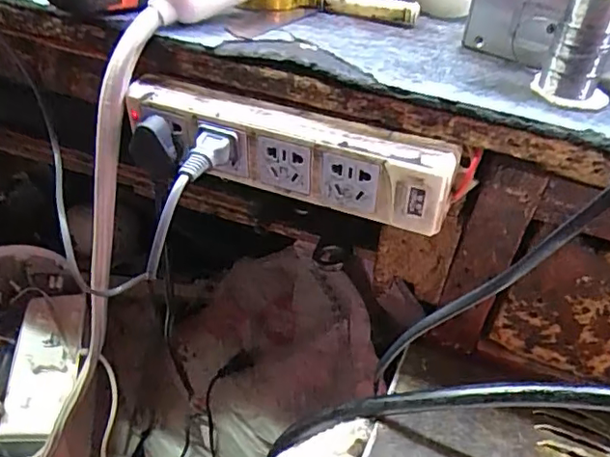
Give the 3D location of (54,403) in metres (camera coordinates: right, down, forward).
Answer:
(-0.327, 0.228, 0.747)

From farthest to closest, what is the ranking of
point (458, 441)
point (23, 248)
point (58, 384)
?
1. point (23, 248)
2. point (58, 384)
3. point (458, 441)

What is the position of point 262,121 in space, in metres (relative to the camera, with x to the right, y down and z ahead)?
(-0.026, -0.064, 0.342)

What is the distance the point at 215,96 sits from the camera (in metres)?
0.355

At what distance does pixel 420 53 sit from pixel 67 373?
651mm

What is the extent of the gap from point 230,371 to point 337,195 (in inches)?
18.68

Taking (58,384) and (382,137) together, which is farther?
(58,384)

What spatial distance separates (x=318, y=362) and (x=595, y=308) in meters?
0.413

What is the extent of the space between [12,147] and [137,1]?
0.974ft

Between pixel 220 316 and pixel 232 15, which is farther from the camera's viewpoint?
pixel 220 316

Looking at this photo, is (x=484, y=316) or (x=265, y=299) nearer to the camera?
(x=484, y=316)

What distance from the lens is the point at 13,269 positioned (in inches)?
34.48

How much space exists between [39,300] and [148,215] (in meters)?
0.308

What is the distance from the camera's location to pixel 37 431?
2.387 feet

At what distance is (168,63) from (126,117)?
4.5 cm

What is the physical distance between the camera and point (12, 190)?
1.187m

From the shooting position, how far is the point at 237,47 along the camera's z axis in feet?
1.117

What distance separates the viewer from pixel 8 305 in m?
0.871

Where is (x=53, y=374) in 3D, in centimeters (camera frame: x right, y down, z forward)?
(-33.9, 19.7, 77.4)

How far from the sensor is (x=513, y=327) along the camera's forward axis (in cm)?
40.3

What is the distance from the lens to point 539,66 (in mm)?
346

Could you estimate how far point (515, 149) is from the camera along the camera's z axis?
308 millimetres

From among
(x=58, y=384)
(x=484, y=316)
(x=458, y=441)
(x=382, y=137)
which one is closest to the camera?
(x=458, y=441)
